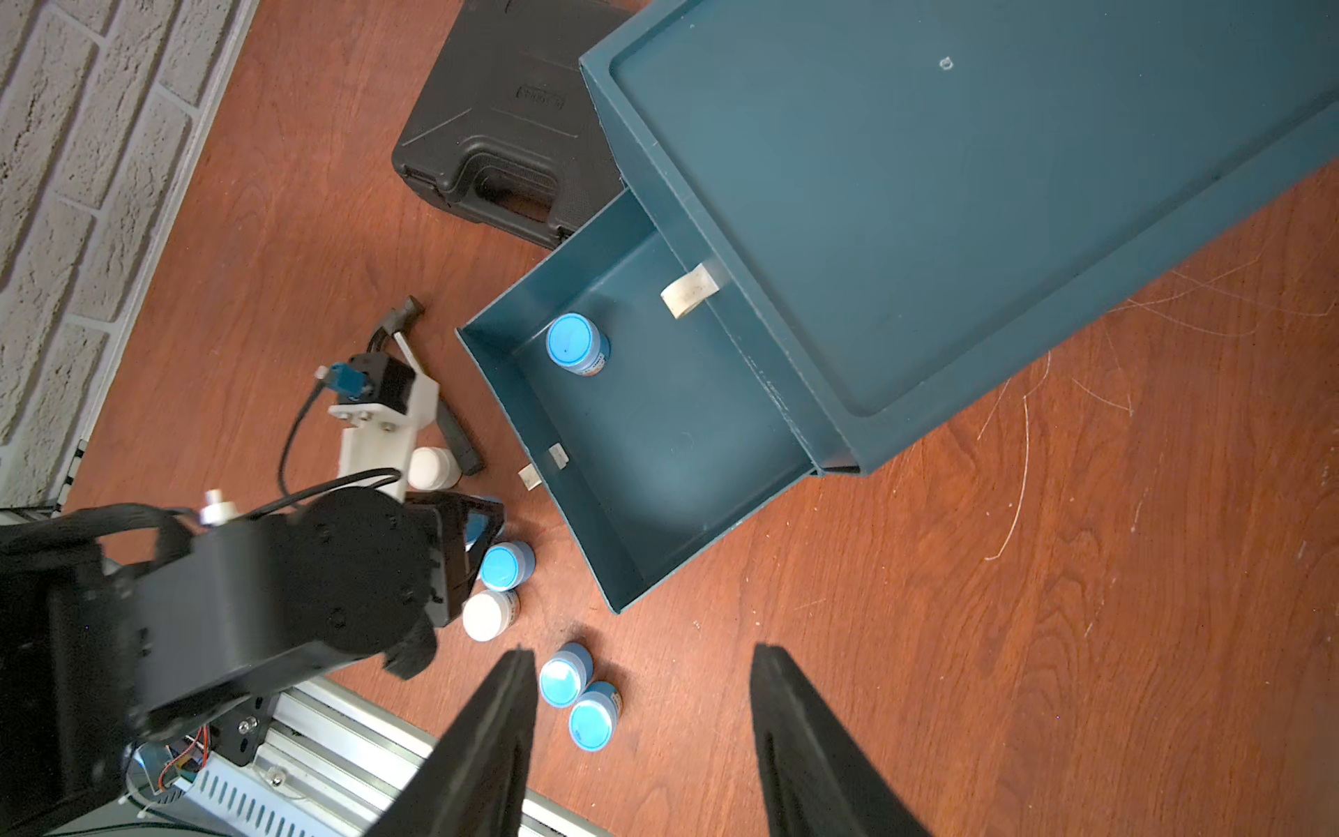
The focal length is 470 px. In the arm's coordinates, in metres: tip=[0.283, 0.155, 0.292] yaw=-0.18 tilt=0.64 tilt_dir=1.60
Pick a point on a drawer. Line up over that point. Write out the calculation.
Drawer: at (688, 449)
Going straight down, the gripper lands at: (709, 543)
Offset right in the picture ≈ -0.012 m
Offset up in the picture ≈ 0.064 m
Picture right, in the arm's axes = (cos(yaw), sin(yaw)) = (cos(-0.18), sin(-0.18)) = (0.984, -0.179)
Picture up, in the arm's axes = (-sin(yaw), cos(yaw)) = (0.179, 0.984)
Move = offset right * picture right + offset up * picture up = -0.012 * (0.984, -0.179) + 0.064 * (0.179, 0.984) = (0.000, 0.065) m
New position = tip + move = (0.283, 0.155) + (0.000, 0.065) = (0.283, 0.220) m
Distance to move = sqrt(0.000^2 + 0.065^2) = 0.065 m
Lined up before moving (within 0.02 m)? 0.065 >= 0.02, so no
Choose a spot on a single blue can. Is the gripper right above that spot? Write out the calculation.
Single blue can: at (576, 344)
Going straight down, the gripper lands at: (709, 543)
Offset right in the picture ≈ -0.083 m
Offset up in the picture ≈ 0.126 m
Picture right, in the arm's axes = (cos(yaw), sin(yaw)) = (cos(-0.18), sin(-0.18)) = (0.984, -0.179)
Picture up, in the arm's axes = (-sin(yaw), cos(yaw)) = (0.179, 0.984)
Move = offset right * picture right + offset up * picture up = -0.083 * (0.984, -0.179) + 0.126 * (0.179, 0.984) = (-0.059, 0.139) m
New position = tip + move = (0.283, 0.155) + (-0.059, 0.139) = (0.224, 0.294) m
Distance to move = sqrt((-0.059)^2 + 0.139^2) = 0.151 m
Lined up (within 0.02 m)? 0.151 >= 0.02, so no
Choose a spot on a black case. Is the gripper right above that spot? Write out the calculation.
Black case: at (506, 130)
Going straight down, the gripper lands at: (709, 543)
Offset right in the picture ≈ -0.153 m
Offset up in the picture ≈ 0.301 m
Picture right, in the arm's axes = (cos(yaw), sin(yaw)) = (cos(-0.18), sin(-0.18)) = (0.984, -0.179)
Picture up, in the arm's axes = (-sin(yaw), cos(yaw)) = (0.179, 0.984)
Move = offset right * picture right + offset up * picture up = -0.153 * (0.984, -0.179) + 0.301 * (0.179, 0.984) = (-0.097, 0.324) m
New position = tip + move = (0.283, 0.155) + (-0.097, 0.324) = (0.186, 0.479) m
Distance to move = sqrt((-0.097)^2 + 0.324^2) = 0.338 m
Lined up (within 0.02 m)? 0.338 >= 0.02, so no
